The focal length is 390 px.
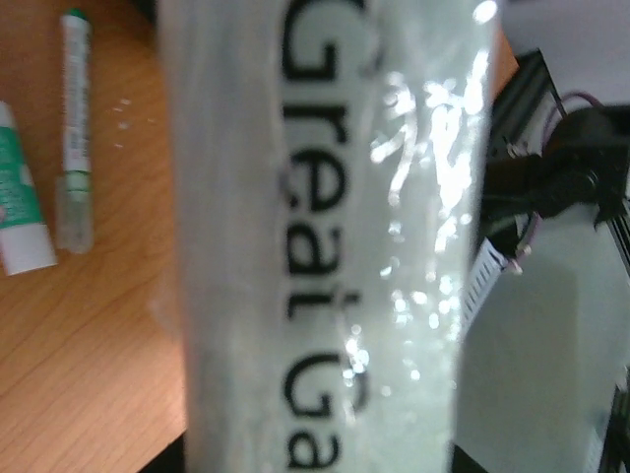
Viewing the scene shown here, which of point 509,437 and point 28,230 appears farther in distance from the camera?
point 509,437

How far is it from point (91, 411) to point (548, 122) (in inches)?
26.28

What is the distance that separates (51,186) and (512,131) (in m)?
0.523

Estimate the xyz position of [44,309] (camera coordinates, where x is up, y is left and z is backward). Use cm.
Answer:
(-3.7, 13.7, -19.6)

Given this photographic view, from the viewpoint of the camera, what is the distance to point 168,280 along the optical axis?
234mm

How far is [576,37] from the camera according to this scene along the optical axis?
550 mm

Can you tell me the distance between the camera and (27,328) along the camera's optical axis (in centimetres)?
19.1

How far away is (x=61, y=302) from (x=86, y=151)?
8.1 centimetres

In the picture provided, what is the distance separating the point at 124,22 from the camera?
234 mm

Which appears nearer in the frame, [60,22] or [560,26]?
[60,22]

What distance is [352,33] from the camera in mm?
43

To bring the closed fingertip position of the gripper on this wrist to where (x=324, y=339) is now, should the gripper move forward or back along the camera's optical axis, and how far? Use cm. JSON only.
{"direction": "back", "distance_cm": 4.5}

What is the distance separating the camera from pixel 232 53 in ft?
0.146

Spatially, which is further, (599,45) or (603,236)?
(603,236)

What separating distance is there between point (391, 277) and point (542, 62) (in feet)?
2.303

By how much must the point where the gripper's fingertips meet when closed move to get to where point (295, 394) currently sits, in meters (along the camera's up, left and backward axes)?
(0.014, 0.003, 0.044)

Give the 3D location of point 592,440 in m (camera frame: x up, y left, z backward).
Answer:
(-0.295, -0.410, -0.557)

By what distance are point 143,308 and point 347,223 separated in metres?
0.208

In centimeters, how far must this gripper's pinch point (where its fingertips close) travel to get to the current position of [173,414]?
17.1

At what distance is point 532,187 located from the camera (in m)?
0.361

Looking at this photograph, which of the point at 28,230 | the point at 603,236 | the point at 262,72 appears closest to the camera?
the point at 262,72

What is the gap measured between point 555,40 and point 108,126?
63.6cm

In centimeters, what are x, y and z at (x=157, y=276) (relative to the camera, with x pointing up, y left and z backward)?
(-2.3, 9.2, -23.0)

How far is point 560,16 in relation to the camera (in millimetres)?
544

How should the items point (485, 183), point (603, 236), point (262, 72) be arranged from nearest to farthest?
point (262, 72) → point (485, 183) → point (603, 236)

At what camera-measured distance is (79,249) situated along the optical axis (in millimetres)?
203

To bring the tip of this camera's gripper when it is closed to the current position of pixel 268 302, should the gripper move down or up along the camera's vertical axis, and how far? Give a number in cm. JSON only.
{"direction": "up", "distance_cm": 2.6}
